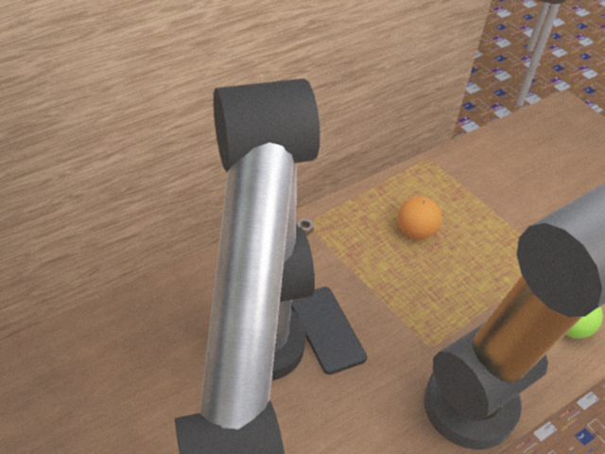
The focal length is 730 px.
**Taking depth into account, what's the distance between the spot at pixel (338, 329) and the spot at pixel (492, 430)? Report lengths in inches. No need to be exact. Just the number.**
10

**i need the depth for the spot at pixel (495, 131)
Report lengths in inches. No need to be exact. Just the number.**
57

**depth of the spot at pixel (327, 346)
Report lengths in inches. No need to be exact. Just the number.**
43

